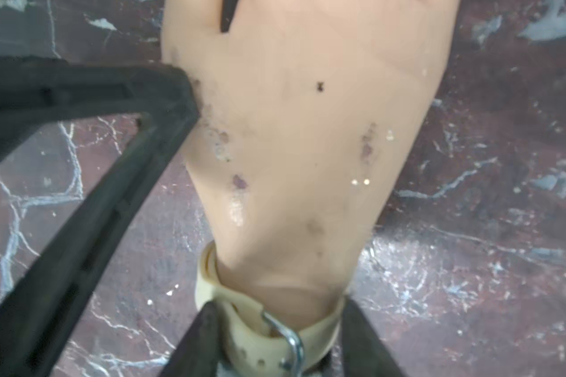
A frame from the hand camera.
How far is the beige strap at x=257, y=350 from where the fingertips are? 0.5 in from the fingertips.
